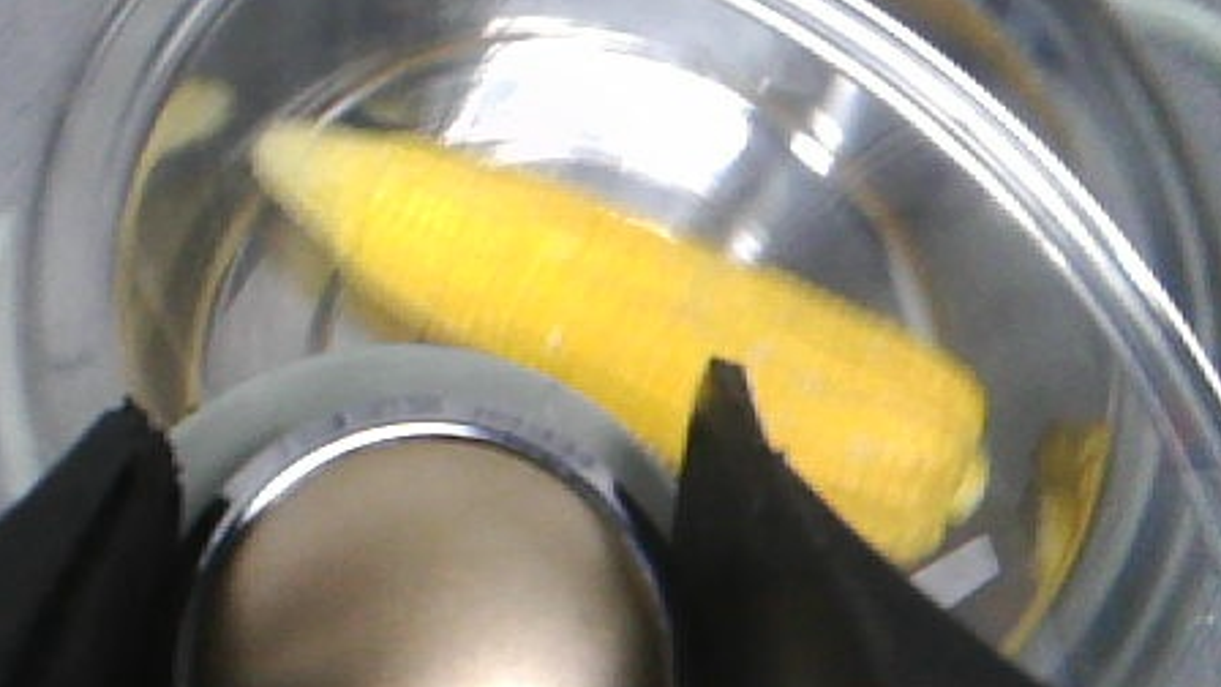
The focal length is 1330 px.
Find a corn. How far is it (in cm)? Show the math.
Position in the image: (502, 260)
Edges: (255, 168), (985, 477)
Apparent size = sqrt((985 - 255)^2 + (477 - 168)^2) = 793 px
Physical size ≈ 18.4 cm
Distance from the camera = focal length * physical size / apparent size = 1330 * 18.4 / 793 = 30.9 cm
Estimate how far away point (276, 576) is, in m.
0.103
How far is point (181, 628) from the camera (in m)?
0.103
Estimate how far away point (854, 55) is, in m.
0.175
